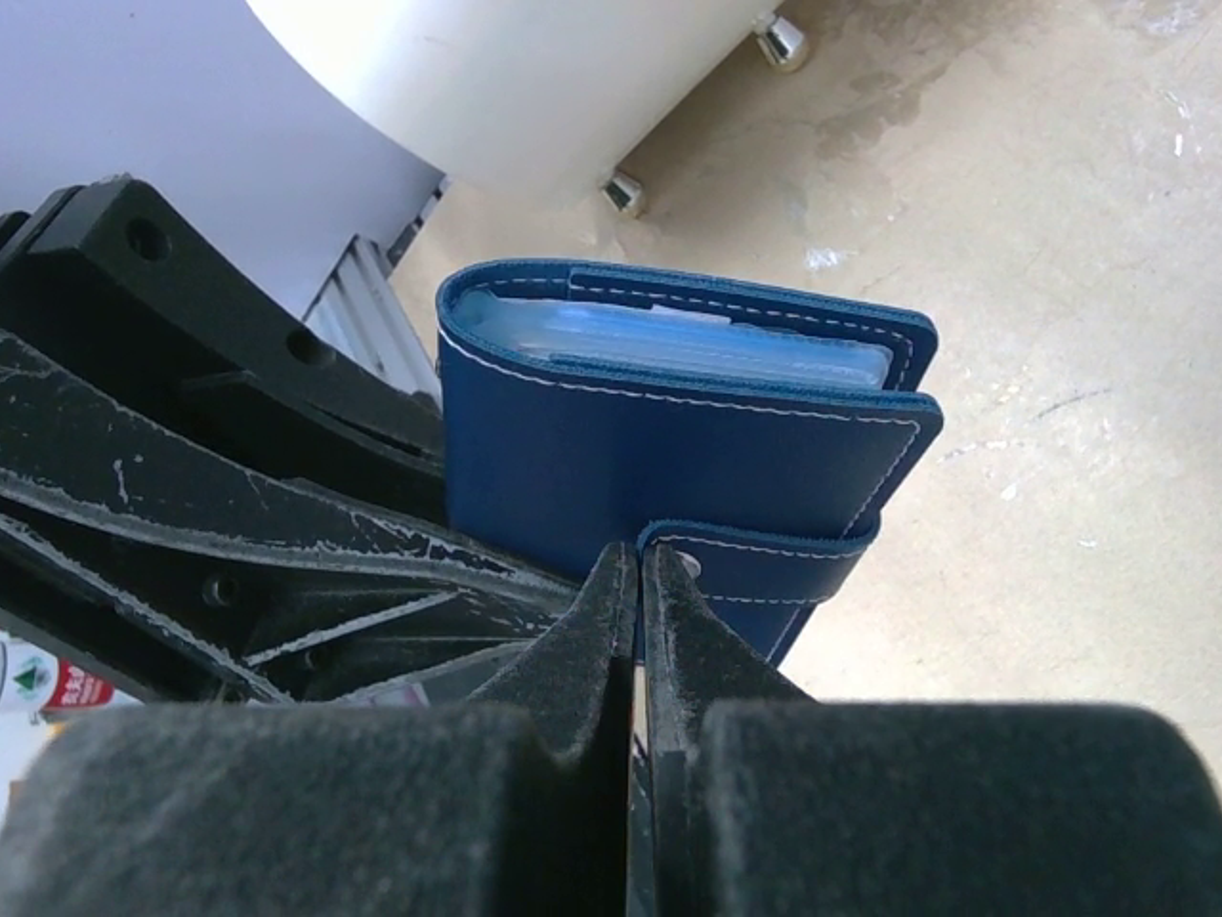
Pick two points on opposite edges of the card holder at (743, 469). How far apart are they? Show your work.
Actual size ~ 7.4 cm
Opposite edges: (445, 420), (890, 492)
Apparent size = sqrt((890 - 445)**2 + (492 - 420)**2) = 451 px
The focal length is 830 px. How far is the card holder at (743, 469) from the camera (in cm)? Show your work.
Distance from the camera = focal length * actual size / apparent size = 830 * 7.4 / 451 = 13.6 cm
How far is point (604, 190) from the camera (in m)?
0.514
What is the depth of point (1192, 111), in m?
0.334
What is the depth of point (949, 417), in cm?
37.7
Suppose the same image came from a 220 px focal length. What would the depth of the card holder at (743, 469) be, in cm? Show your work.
Distance from the camera = focal length * actual size / apparent size = 220 * 7.4 / 451 = 3.6 cm
